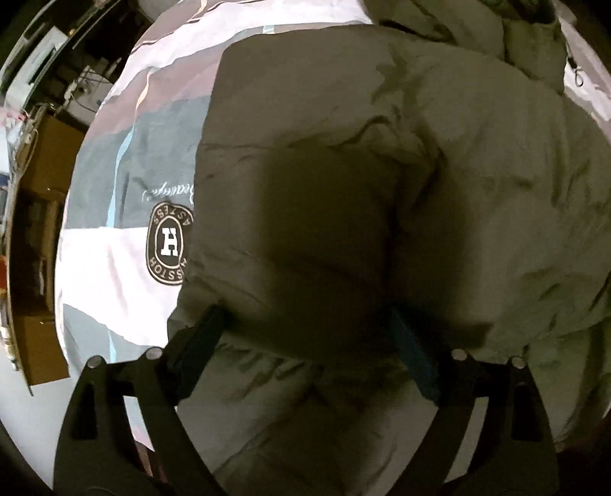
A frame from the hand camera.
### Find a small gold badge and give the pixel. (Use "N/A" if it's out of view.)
N/A

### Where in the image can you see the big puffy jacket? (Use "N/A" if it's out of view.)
(401, 172)

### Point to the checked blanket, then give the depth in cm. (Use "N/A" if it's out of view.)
N/A

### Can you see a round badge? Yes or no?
Yes

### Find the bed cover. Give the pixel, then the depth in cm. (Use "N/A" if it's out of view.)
(115, 252), 19.4 centimeters

